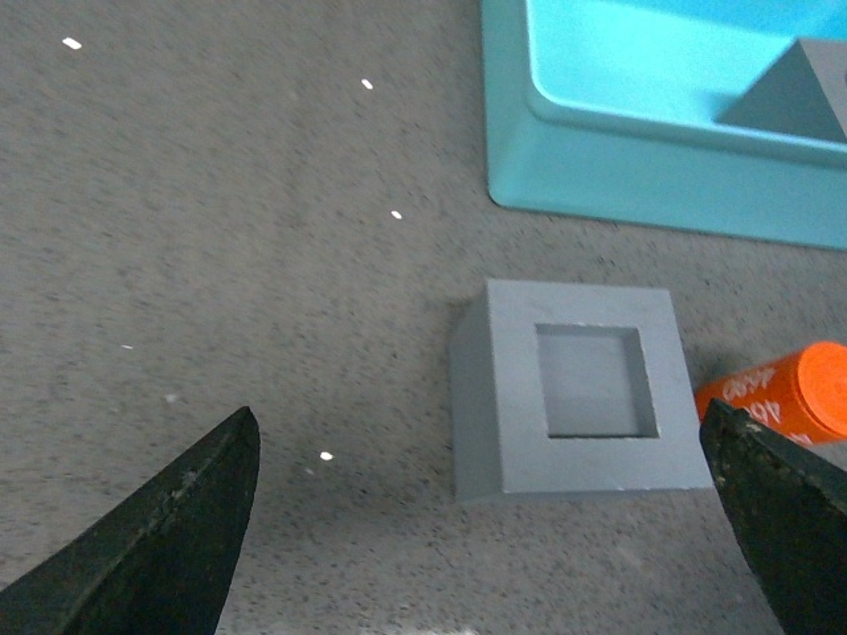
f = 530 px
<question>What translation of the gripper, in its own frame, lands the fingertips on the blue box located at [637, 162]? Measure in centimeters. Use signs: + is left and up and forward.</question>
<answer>[-10.8, 0.0, 21.6]</answer>
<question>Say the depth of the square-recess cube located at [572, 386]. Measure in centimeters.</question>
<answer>23.8</answer>
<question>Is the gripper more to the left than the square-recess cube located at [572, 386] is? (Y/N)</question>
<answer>Y</answer>
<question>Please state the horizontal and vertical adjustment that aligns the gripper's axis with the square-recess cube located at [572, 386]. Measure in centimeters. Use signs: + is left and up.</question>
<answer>[-5.8, -7.6]</answer>
